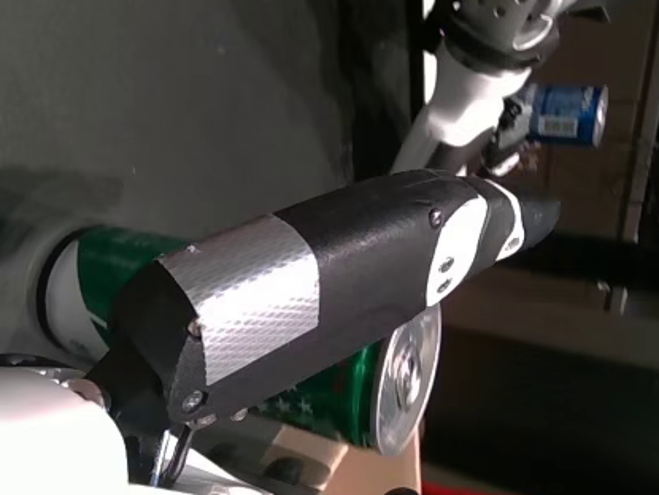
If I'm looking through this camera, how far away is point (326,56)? approx. 382 millimetres
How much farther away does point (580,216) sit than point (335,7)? approx. 1724 millimetres
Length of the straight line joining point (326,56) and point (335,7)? approx. 30 millimetres
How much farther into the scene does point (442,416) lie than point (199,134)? approx. 2933 millimetres
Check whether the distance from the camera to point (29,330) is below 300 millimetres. yes
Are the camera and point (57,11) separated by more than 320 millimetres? no
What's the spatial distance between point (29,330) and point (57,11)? approx. 111 millimetres
